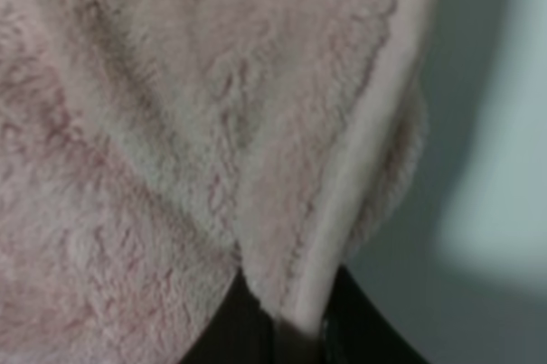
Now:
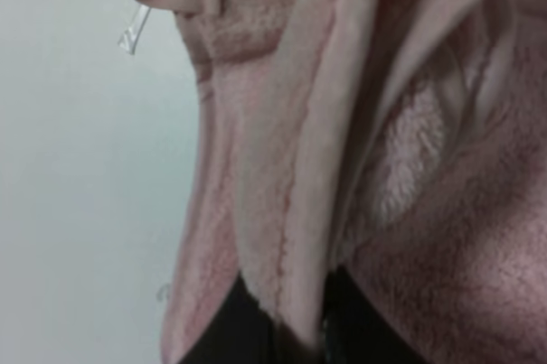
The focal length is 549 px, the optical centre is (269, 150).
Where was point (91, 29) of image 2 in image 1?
out of view
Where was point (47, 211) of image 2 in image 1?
out of view
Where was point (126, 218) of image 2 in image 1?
out of view
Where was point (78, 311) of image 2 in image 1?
out of view
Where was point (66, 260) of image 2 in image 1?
out of view
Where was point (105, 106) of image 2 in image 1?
out of view
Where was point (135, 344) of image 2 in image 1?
out of view
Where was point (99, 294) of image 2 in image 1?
out of view
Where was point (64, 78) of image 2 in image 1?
out of view
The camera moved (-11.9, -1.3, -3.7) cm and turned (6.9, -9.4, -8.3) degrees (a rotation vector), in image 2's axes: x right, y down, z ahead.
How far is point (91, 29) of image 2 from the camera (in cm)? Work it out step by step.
In image 1: out of view, so can't triangulate
Depth ≈ 23.2 cm
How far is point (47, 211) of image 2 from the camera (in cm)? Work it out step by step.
In image 1: out of view, so can't triangulate
Depth ≈ 24.3 cm
